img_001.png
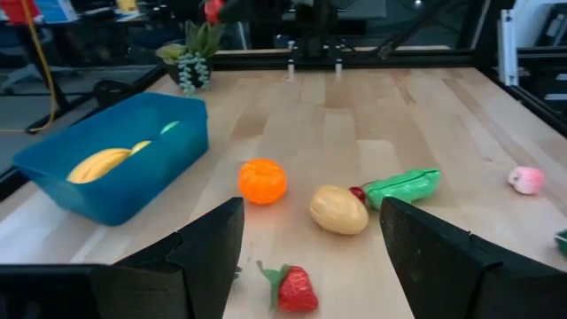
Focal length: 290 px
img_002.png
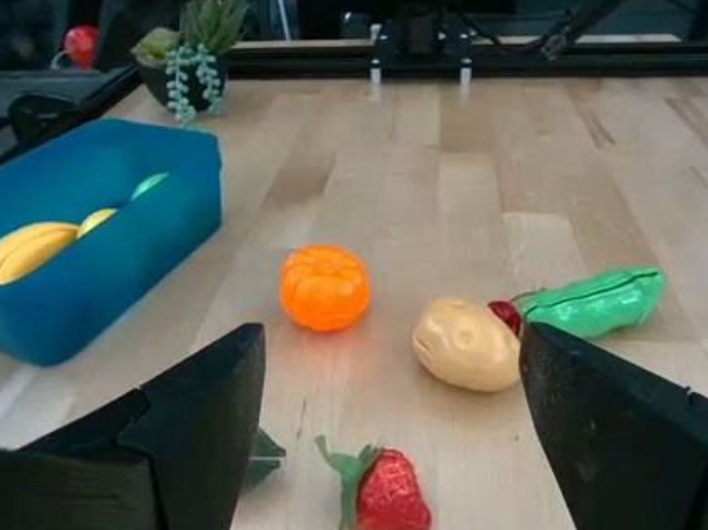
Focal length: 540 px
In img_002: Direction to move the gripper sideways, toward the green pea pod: right.
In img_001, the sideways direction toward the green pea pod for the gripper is right.
